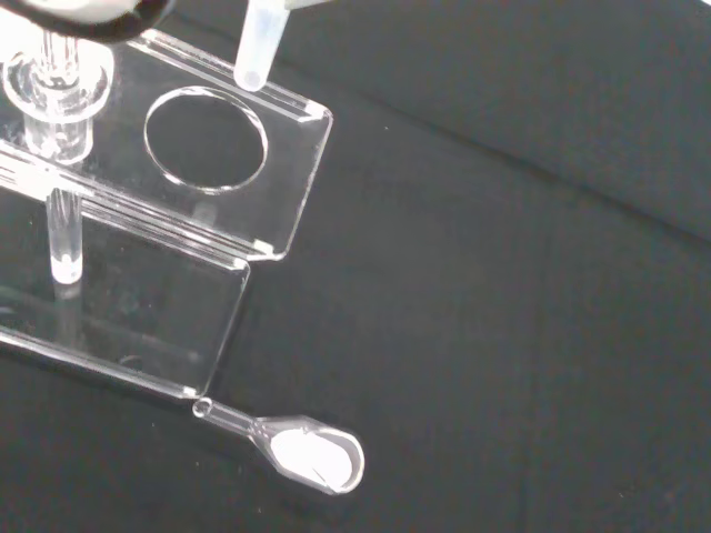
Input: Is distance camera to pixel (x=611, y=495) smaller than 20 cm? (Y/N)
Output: N
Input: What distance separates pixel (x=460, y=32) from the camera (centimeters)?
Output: Roughly 61.7 cm
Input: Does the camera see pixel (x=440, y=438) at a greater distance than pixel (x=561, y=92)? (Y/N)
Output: N
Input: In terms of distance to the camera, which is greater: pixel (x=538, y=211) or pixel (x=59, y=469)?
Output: Pixel (x=538, y=211)
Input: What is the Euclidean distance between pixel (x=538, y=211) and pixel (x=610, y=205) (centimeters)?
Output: Roughly 7.8 cm
